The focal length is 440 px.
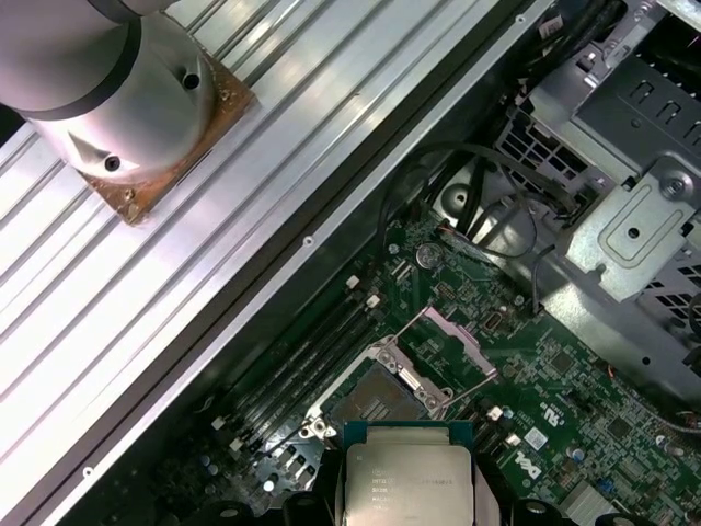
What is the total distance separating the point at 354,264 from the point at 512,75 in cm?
16.6

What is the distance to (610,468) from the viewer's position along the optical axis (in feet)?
0.997

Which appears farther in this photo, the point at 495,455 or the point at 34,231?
the point at 34,231

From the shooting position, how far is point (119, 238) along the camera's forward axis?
14.72 inches

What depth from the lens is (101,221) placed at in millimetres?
377

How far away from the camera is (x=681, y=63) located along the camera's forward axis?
0.248 m

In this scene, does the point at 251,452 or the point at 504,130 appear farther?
the point at 251,452

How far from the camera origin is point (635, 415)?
0.307m

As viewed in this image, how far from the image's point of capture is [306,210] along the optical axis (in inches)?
7.53

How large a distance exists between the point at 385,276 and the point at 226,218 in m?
0.145

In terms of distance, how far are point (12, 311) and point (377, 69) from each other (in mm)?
375

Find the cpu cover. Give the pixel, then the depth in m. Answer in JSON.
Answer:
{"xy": [466, 343], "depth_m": 0.271}

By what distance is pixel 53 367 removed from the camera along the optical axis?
0.360m

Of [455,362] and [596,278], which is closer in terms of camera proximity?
[596,278]

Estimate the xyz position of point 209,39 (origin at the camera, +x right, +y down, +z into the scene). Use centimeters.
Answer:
(-12.9, -20.8, 39.5)

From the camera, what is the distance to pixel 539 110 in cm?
25.9

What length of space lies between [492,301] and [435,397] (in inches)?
3.23

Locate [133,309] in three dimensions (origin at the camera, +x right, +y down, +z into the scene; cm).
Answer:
(-18.3, 3.5, 36.4)
